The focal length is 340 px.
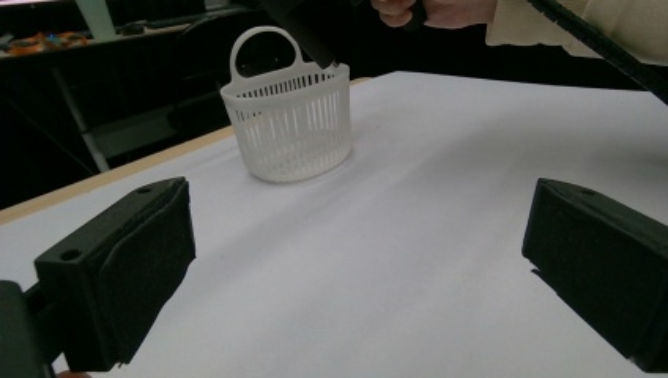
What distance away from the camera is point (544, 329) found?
0.622 feet

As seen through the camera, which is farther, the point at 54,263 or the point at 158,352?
the point at 158,352

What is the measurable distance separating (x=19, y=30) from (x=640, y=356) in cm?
178.3

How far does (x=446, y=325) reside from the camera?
0.653 feet

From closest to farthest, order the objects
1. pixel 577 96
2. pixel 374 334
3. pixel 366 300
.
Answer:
1. pixel 374 334
2. pixel 366 300
3. pixel 577 96

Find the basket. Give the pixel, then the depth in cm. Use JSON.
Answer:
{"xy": [290, 128], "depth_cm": 32.6}

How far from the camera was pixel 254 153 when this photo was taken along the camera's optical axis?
1.137ft

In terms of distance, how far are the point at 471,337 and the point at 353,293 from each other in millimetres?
75

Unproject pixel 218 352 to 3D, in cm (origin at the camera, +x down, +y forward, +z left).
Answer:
(9.5, 19.8, 6.8)

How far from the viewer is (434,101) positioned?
54.2 centimetres

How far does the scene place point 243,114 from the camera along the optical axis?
1.058 feet

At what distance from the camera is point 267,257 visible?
0.870 feet

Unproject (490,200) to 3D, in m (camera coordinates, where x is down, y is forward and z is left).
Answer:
(0.010, 0.300, -0.137)

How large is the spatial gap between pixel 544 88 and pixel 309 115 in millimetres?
436

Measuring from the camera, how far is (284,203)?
0.327 meters

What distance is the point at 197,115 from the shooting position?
1.272m

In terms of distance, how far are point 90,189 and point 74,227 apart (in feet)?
0.301

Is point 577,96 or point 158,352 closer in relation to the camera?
point 158,352
